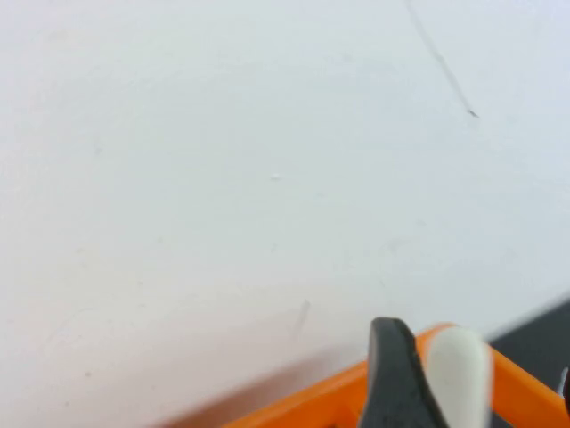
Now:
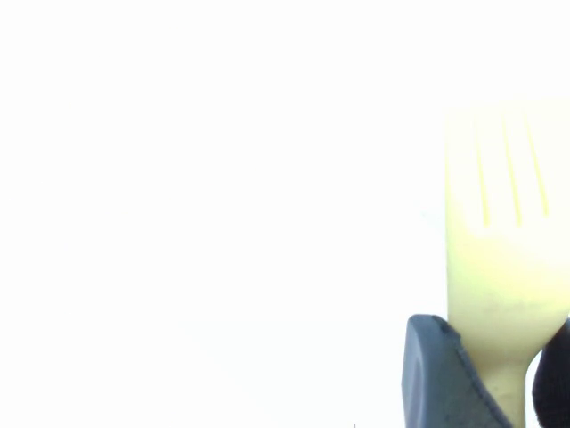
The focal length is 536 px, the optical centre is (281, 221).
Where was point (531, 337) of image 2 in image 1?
moved
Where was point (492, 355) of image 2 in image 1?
moved
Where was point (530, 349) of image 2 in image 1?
moved
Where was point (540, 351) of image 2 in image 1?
moved
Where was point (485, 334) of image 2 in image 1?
moved
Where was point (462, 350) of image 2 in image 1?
on the gripper
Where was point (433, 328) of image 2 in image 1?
on the gripper
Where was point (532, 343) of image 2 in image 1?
moved
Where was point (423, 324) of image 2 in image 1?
on the gripper
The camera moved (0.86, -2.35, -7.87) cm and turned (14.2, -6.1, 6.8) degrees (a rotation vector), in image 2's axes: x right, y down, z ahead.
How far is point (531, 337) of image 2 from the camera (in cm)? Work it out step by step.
Match in image 1: it moved, so can't triangulate
Depth: about 10.5 cm
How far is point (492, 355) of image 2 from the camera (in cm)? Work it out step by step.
Match in image 1: it moved, so can't triangulate
Depth: about 10.6 cm
